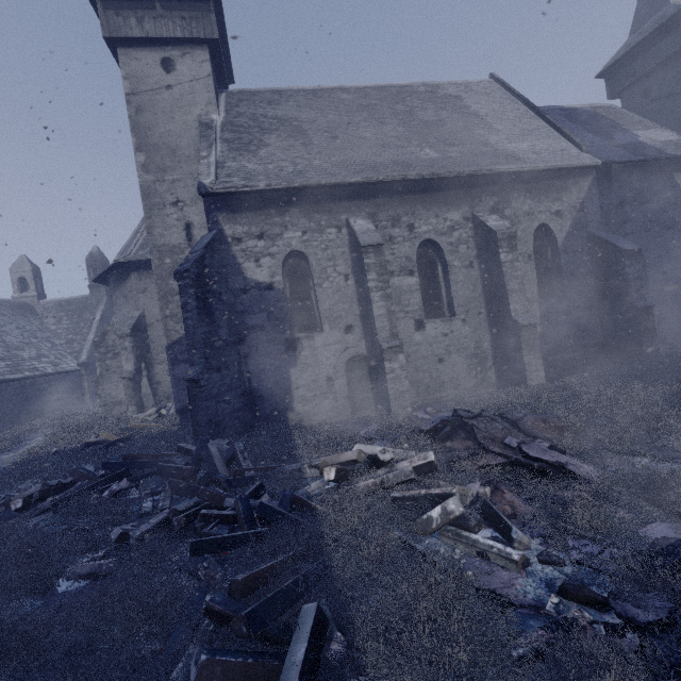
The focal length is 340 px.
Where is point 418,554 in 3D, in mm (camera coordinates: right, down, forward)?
(890, 2440, 3875)

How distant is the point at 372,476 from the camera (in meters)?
5.53

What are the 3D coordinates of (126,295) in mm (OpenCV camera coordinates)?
(-10301, -2173, 16359)

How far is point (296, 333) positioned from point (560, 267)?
31.3ft

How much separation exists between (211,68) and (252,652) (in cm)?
1623

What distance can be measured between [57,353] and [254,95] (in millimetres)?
21554

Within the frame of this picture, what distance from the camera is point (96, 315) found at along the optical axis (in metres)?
27.5

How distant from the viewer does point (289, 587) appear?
3.29 m

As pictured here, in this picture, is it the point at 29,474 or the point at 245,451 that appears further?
the point at 29,474

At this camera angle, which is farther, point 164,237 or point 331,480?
point 164,237

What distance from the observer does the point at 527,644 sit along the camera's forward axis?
8.40ft

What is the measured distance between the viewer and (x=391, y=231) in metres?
10.9

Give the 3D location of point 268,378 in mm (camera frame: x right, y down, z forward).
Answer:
(-2159, 1135, 10234)

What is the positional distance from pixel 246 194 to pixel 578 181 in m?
11.5

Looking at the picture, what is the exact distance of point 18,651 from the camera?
127 inches

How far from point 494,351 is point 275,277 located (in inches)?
300

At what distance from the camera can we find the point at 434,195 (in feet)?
36.6

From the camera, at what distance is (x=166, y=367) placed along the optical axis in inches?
626

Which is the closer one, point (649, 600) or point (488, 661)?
point (488, 661)

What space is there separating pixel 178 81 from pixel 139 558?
14739 mm

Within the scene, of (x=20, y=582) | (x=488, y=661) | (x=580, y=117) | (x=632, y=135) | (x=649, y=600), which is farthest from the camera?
(x=580, y=117)

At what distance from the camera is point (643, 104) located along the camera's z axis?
61.2 ft

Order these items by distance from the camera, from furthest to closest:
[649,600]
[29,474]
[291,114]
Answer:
[291,114] > [29,474] > [649,600]
